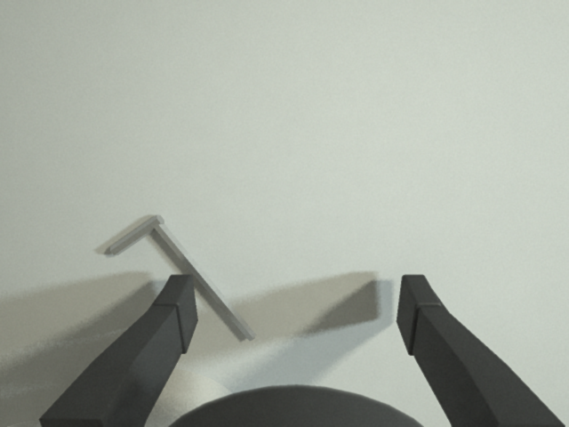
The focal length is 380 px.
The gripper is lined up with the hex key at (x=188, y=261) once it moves two inches to the left and one inch up.
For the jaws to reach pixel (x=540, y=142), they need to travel four inches to the right, two inches up and zero inches forward.
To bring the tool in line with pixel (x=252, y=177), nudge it left.
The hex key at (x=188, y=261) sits six inches from the camera.
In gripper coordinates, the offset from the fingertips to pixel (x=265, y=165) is zero inches to the left, two inches up and zero inches forward.
